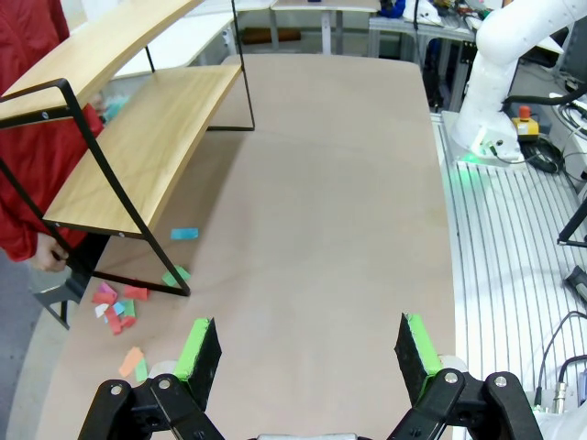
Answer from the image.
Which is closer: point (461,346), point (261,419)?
Point (261,419).

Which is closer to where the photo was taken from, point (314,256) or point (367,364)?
Point (367,364).

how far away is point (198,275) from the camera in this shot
50.0 cm.

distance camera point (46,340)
129.5 cm.

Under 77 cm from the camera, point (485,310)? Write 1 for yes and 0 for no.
1

